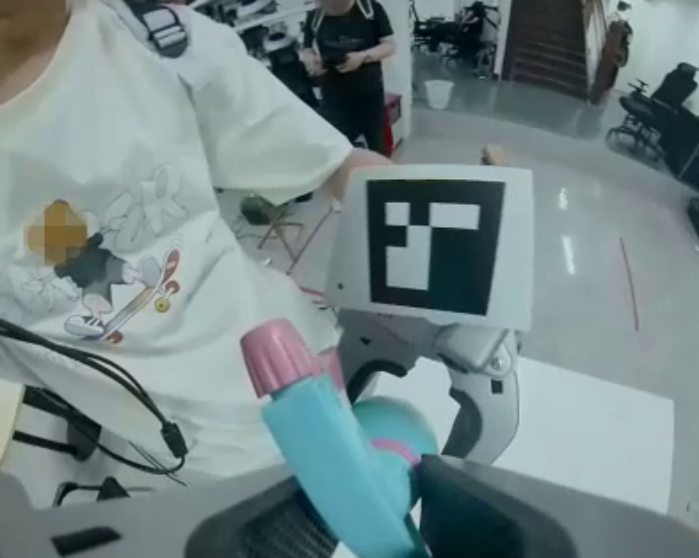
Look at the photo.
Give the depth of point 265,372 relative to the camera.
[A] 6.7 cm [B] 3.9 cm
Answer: A
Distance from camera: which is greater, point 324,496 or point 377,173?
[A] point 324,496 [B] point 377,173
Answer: B
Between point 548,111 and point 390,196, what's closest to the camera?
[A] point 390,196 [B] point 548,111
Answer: A
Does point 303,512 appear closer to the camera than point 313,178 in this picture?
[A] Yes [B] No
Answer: A
